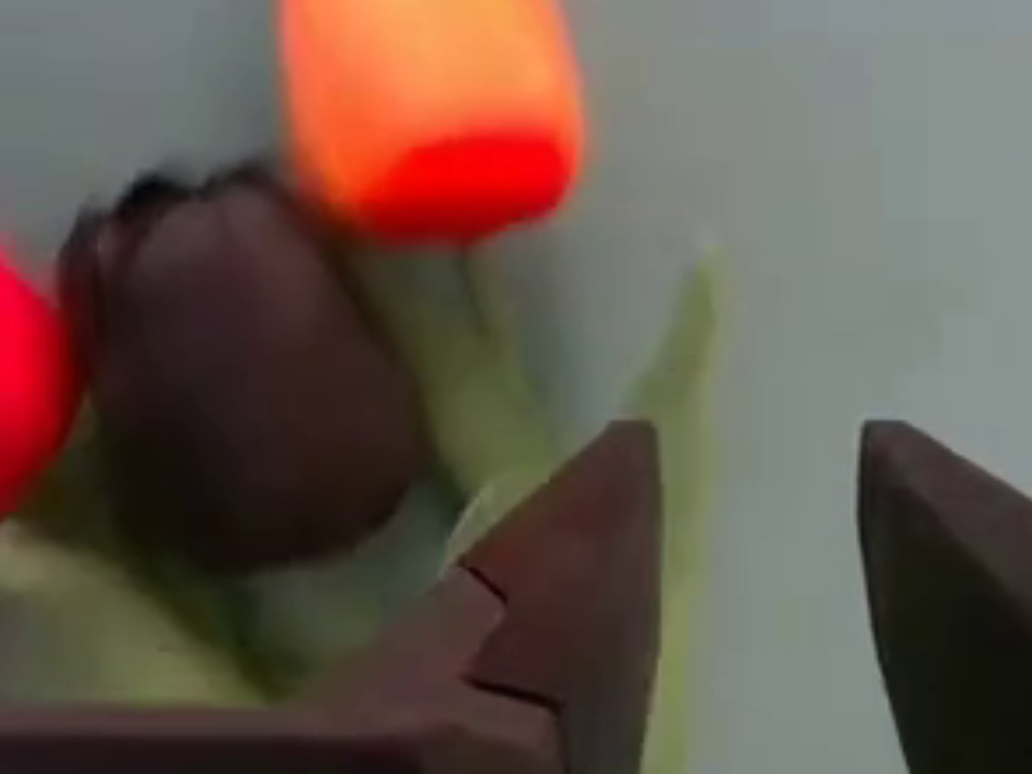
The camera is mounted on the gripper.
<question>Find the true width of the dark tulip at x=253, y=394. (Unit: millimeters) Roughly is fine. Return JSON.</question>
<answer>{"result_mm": 29}</answer>
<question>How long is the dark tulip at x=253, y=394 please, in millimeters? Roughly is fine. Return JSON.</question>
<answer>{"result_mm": 41}</answer>
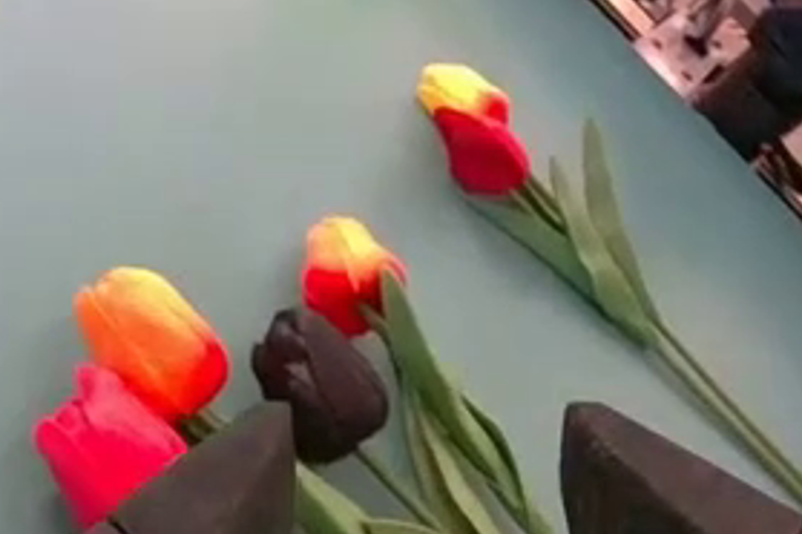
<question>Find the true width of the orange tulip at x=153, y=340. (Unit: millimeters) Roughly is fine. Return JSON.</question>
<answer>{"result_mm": 27}</answer>
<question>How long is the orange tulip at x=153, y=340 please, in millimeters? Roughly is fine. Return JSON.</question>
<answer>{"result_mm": 43}</answer>
